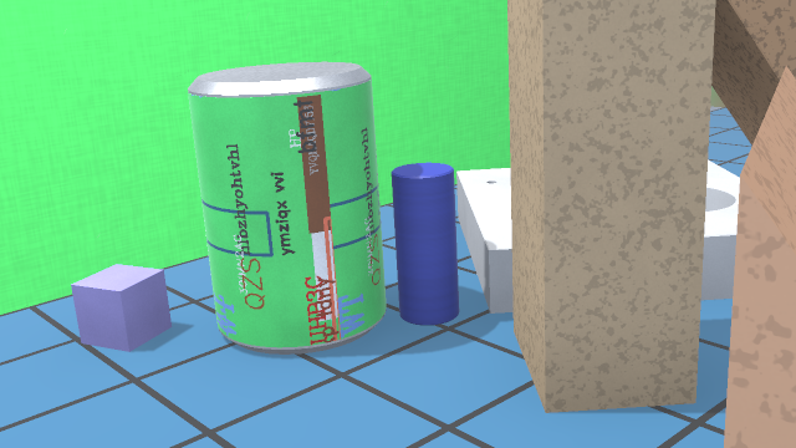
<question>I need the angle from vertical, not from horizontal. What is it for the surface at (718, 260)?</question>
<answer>Approx. 0°.</answer>
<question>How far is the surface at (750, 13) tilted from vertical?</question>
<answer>Approx. 0°.</answer>
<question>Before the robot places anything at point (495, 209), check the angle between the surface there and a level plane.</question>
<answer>Approx. 0°.</answer>
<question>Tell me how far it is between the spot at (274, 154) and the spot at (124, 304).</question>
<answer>Approx. 9.5 cm.</answer>
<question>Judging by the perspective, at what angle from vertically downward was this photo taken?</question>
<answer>Approx. 73°.</answer>
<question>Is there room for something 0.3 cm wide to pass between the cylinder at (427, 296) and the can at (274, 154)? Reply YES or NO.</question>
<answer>YES.</answer>
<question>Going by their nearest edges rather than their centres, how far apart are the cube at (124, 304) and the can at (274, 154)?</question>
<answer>Approx. 2.2 cm.</answer>
